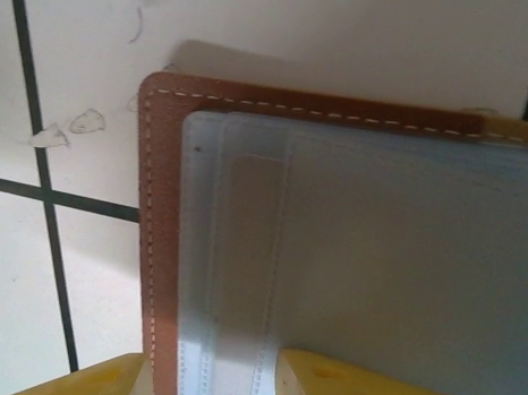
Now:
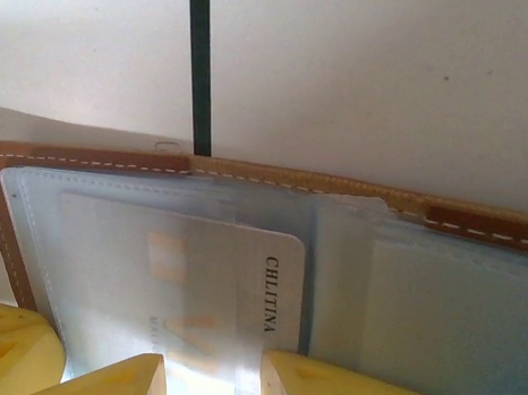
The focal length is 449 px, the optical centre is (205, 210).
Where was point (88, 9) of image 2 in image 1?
out of view
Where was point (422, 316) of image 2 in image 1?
out of view
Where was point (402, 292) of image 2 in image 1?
out of view
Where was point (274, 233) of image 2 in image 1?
out of view
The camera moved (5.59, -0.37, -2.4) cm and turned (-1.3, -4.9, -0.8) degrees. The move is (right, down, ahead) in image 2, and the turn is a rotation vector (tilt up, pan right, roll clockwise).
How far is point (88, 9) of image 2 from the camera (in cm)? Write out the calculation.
In image 1: out of view, so can't triangulate
Estimated depth ≈ 8.7 cm
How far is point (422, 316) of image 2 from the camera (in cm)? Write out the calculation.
In image 1: out of view, so can't triangulate
Estimated depth ≈ 7.0 cm
